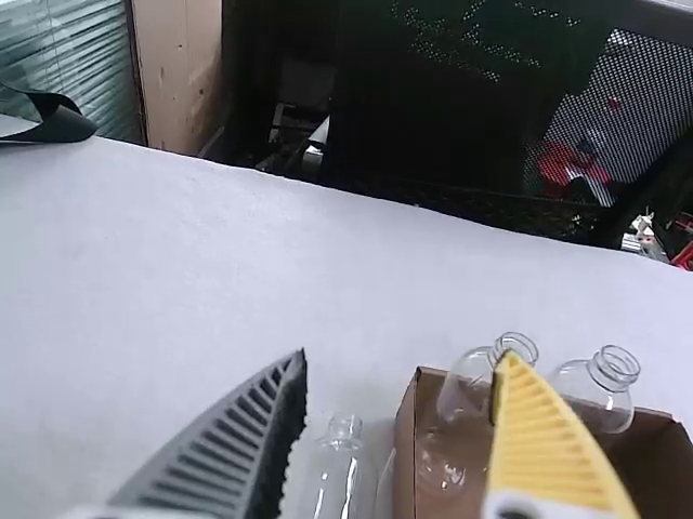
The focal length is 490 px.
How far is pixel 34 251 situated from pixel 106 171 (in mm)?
113

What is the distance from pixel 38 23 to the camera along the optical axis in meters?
0.70

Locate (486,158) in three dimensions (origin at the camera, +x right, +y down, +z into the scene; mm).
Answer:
(184, -136, 643)

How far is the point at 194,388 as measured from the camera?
0.28 m

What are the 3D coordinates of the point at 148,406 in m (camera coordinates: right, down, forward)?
(-0.108, 0.079, 0.269)

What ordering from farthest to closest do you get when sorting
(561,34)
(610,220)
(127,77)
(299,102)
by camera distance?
(299,102) > (127,77) > (610,220) > (561,34)

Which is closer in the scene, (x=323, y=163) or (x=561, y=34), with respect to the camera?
(x=561, y=34)

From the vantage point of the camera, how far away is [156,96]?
1036mm

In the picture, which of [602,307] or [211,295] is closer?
[211,295]

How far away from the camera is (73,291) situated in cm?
32.3

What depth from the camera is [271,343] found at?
31.4cm

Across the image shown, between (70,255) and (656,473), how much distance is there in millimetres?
398

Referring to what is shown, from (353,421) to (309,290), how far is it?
107mm

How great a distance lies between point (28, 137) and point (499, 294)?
1.415ft

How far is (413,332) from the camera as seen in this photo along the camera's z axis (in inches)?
13.47

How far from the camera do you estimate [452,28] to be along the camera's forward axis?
0.54 meters

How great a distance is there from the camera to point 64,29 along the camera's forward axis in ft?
2.46

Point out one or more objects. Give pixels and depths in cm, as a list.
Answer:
- box [661,460]: 27.5 cm
